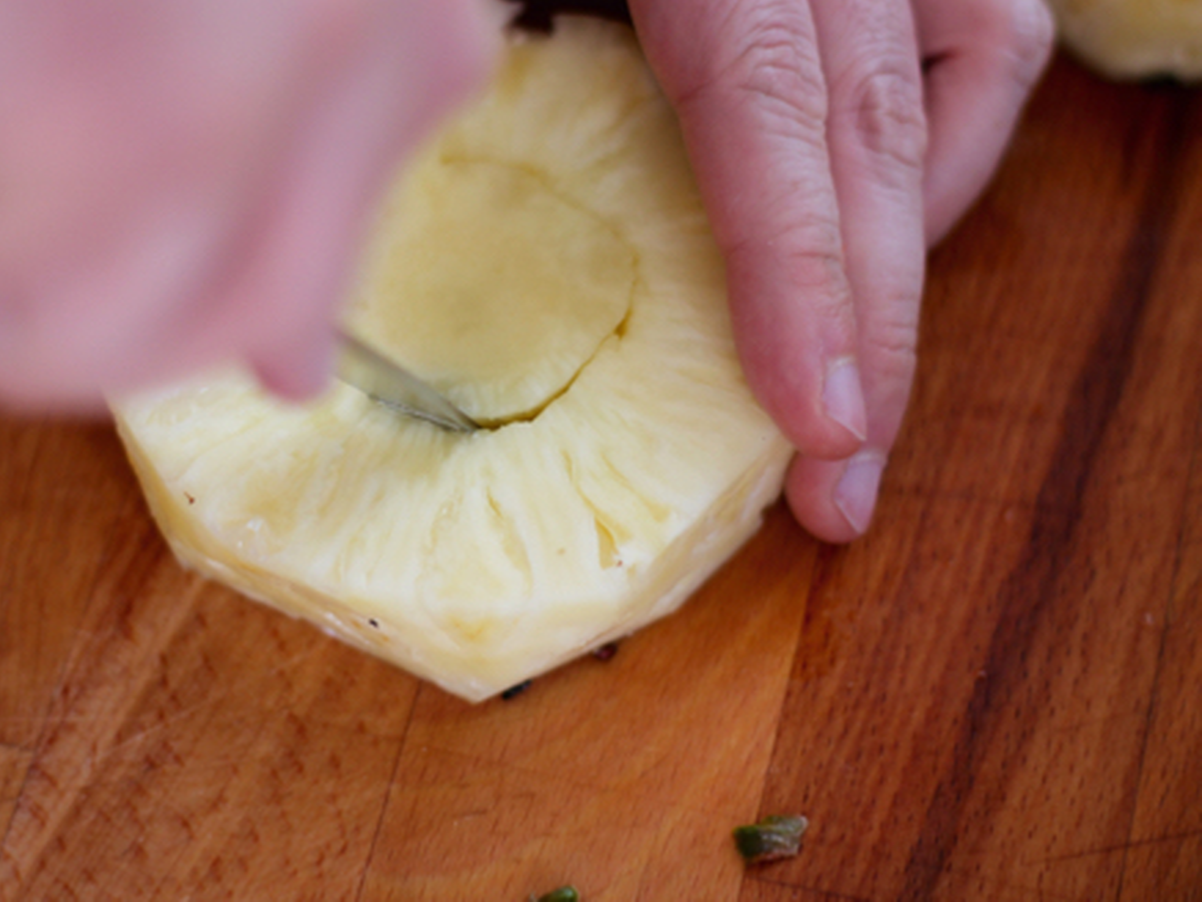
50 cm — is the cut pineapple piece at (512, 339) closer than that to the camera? Yes.
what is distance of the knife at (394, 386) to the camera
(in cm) About 30.3 cm.
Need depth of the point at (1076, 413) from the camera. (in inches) Looks like 13.1 in.
